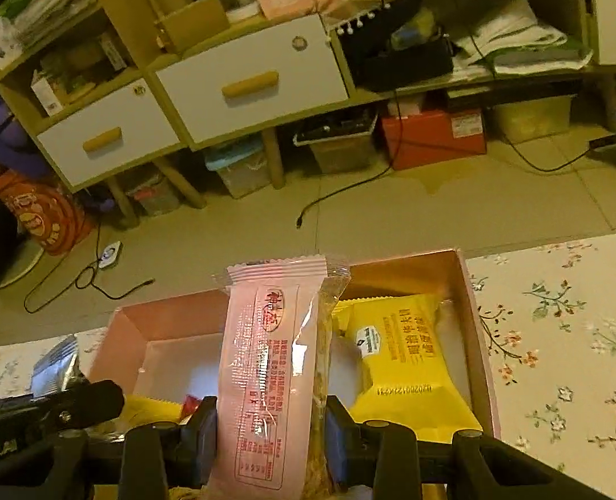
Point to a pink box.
x=478, y=331
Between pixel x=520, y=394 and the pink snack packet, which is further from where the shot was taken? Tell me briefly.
Pixel x=520, y=394, I'd say.
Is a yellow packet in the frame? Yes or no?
Yes.
